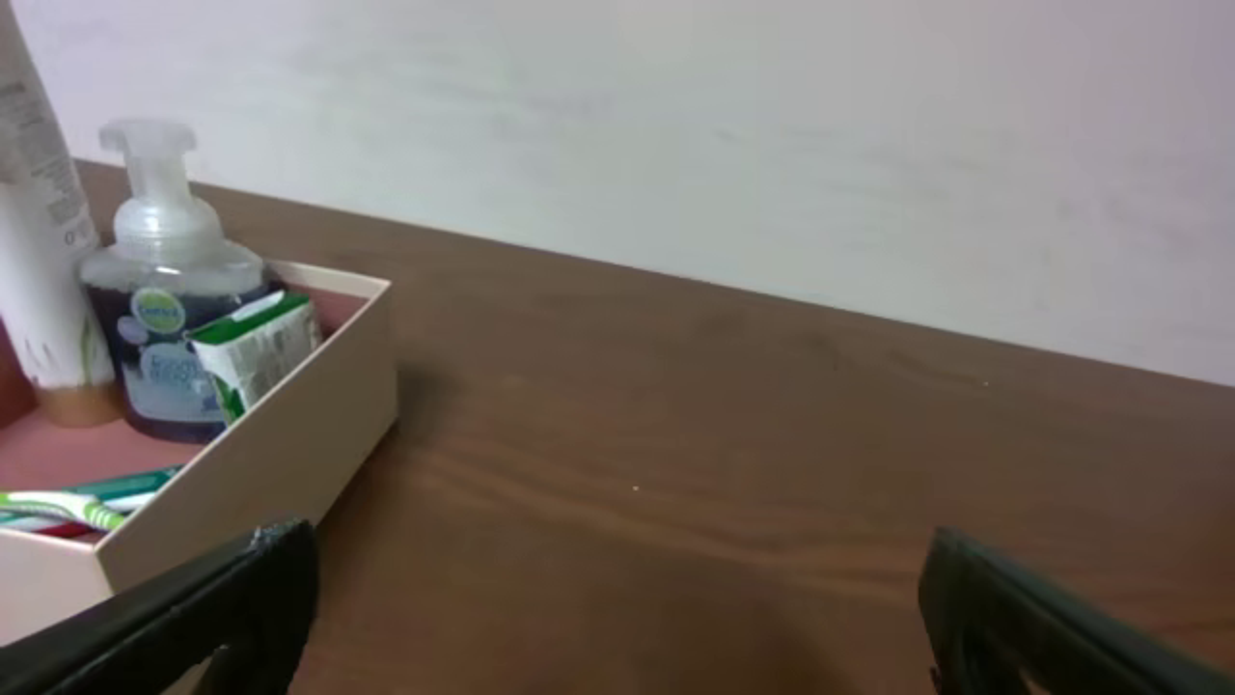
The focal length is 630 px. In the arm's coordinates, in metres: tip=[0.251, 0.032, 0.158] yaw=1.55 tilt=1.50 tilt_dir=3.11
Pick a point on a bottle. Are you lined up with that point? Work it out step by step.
Bottle: pixel (166, 317)
Where the gripper would land, going straight down: below the image
Offset right in the image ≈ -0.203 m
Offset up in the image ≈ 0.193 m
Image right, in the arm's axes = (cos(yaw), sin(yaw)) = (cos(1.55), sin(1.55)) = (0.021, 1.000)
Image up, in the arm's axes = (-sin(yaw), cos(yaw)) = (-1.000, 0.021)
Move = offset right * image right + offset up * image up = -0.203 * (0.021, 1.000) + 0.193 * (-1.000, 0.021) = (-0.197, -0.199) m
New position = tip + move = (0.251, 0.032) + (-0.197, -0.199) = (0.054, -0.167) m
Distance to move = sqrt((-0.197)^2 + (-0.199)^2) = 0.280 m
Lined up (within 0.02 m)? 0.280 >= 0.02, so no
